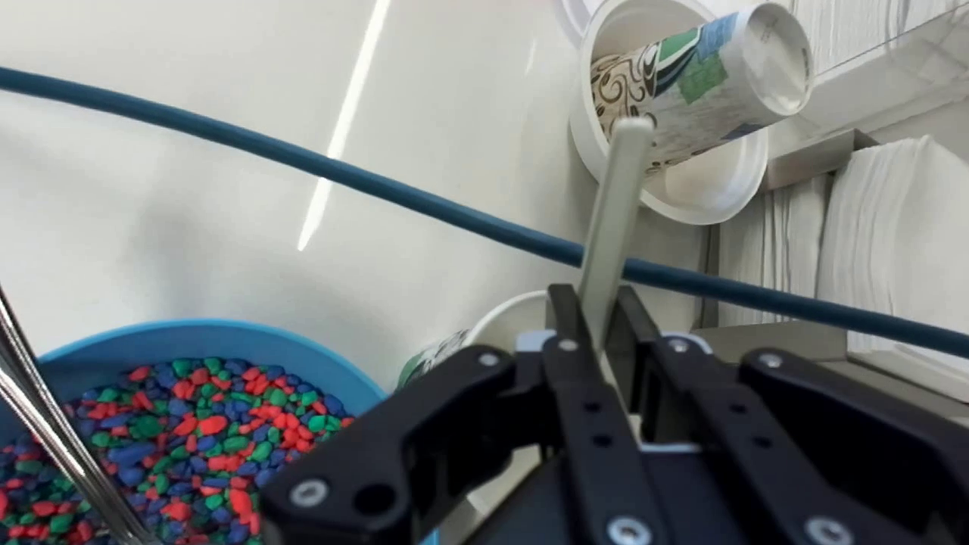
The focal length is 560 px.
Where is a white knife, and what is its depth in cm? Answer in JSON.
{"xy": [612, 220], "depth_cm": 15.3}
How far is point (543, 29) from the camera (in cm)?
37.0
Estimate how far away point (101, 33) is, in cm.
25.7
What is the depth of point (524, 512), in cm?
8.3
